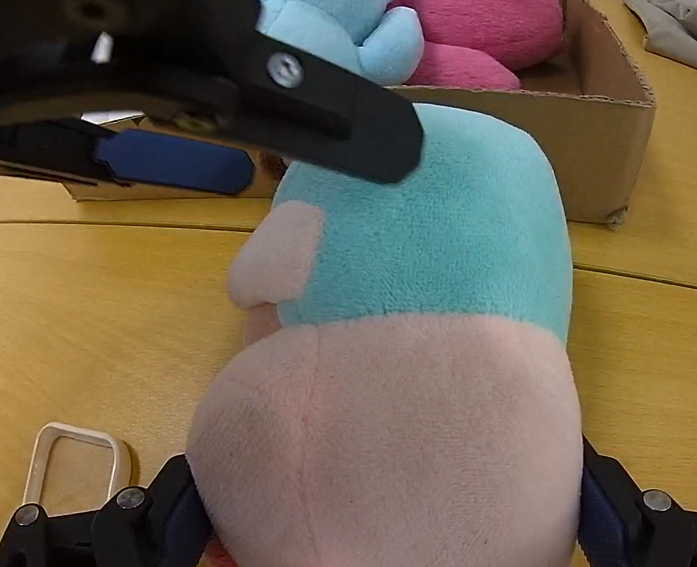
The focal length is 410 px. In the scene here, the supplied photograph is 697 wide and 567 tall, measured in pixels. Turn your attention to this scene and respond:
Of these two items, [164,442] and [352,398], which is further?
[164,442]

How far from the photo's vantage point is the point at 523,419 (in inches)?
2.75

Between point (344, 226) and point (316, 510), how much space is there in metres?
0.062

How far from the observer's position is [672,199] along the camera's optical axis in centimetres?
19.4

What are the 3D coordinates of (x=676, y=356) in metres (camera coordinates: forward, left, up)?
(0.138, -0.147, -0.032)

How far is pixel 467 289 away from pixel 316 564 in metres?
0.066

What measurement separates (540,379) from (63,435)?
9.23 inches

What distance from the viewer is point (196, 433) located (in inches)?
3.34

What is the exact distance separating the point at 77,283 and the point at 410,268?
27.5 cm

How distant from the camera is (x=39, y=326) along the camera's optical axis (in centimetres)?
24.1

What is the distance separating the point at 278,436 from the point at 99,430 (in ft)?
0.533

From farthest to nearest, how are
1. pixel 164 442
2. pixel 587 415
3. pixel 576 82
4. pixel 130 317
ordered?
pixel 576 82 → pixel 130 317 → pixel 164 442 → pixel 587 415

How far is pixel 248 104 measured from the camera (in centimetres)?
5.7

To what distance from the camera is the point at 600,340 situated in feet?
0.503

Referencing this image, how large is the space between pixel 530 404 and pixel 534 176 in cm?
6.3

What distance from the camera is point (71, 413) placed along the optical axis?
7.42 inches

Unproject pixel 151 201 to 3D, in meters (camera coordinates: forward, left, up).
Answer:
(0.290, 0.156, 0.065)

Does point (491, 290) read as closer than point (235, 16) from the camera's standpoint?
No

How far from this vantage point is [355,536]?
0.067m

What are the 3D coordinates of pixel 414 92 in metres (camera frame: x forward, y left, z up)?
(0.155, -0.026, 0.080)

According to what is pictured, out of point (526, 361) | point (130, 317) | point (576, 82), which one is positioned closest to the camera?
point (526, 361)

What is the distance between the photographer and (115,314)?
0.226 m

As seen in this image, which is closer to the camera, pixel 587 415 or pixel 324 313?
pixel 324 313
